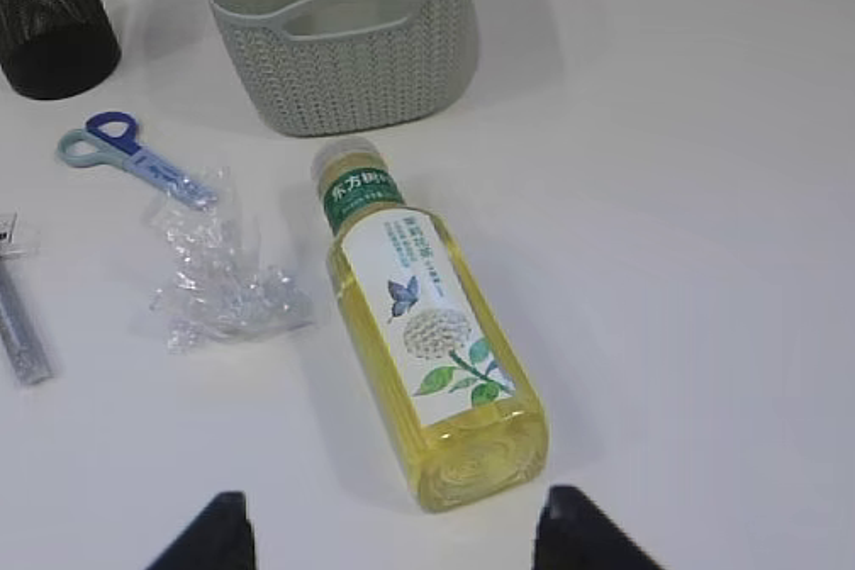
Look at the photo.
true width of the bottle at <463, 416>	2.3 in
farthest of the basket at <343, 48> and the bottle at <463, 416>	The basket
direct distance the basket at <343, 48>–the bottle at <463, 416>	9.5 in
